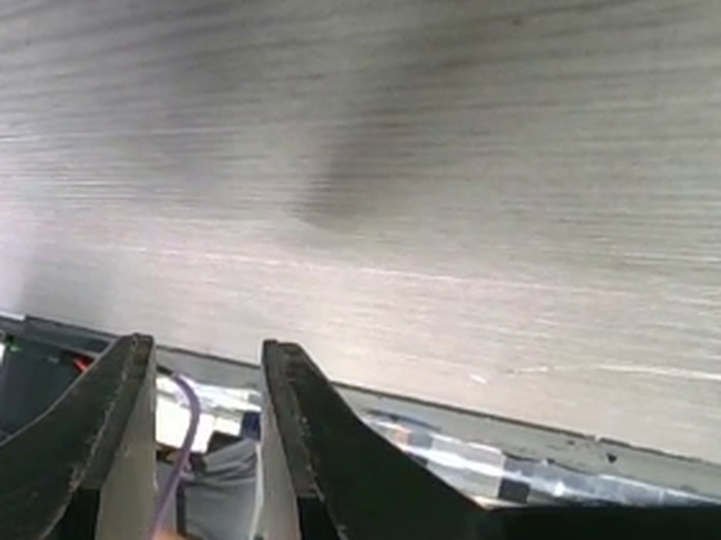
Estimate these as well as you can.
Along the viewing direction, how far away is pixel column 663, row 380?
185mm.
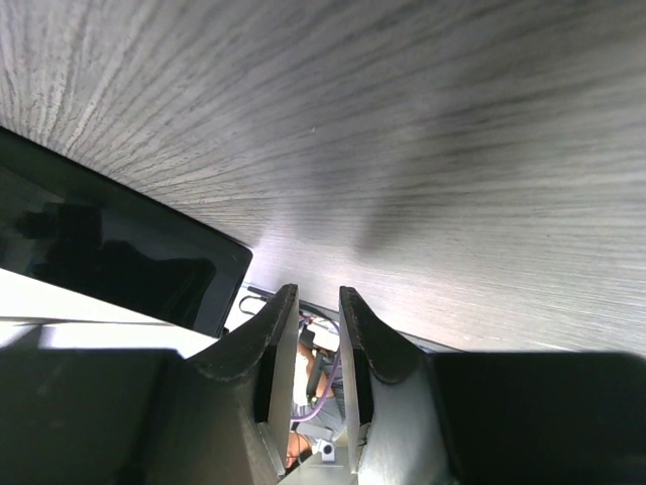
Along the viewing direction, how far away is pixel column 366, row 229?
104mm.
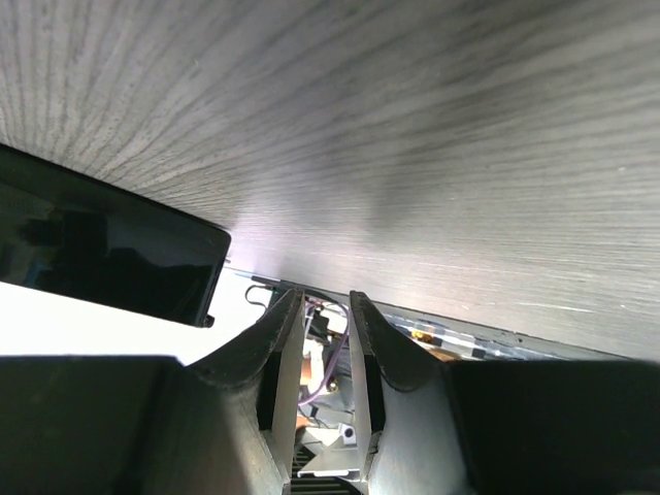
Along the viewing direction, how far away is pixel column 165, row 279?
189mm.
